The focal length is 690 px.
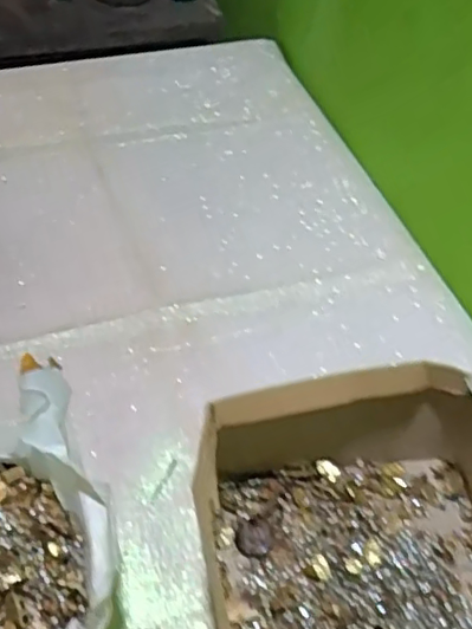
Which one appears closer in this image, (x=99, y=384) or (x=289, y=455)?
(x=289, y=455)

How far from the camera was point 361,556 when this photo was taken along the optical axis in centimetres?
48.4

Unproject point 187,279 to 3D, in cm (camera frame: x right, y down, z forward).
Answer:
(-4.7, -3.3, 64.1)

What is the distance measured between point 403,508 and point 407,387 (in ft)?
0.34

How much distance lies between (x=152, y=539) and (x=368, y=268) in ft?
1.10

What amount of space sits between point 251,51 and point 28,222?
40.0cm

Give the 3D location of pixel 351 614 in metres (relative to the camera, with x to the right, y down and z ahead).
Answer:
(0.074, 0.197, 0.465)

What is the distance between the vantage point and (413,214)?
2.416 feet

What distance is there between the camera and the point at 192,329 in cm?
61.4

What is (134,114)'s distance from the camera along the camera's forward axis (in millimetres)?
794

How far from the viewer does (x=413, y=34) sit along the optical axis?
60.5 cm

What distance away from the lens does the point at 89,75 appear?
2.721ft

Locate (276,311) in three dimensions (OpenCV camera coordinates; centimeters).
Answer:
(3.4, -0.3, 63.3)

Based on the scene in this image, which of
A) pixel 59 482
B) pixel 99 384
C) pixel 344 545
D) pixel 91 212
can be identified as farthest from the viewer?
pixel 91 212

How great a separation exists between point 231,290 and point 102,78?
1.164 ft

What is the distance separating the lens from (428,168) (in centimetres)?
70.1

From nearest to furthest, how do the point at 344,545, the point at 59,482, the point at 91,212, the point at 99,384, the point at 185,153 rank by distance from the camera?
the point at 59,482 → the point at 344,545 → the point at 99,384 → the point at 91,212 → the point at 185,153

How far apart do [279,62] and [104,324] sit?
0.46 meters

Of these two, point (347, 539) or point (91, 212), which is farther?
point (91, 212)

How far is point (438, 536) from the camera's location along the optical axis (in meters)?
0.51

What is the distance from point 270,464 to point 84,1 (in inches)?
29.16

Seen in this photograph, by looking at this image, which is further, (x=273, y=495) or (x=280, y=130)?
(x=280, y=130)

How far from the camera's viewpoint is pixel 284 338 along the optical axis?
615 mm
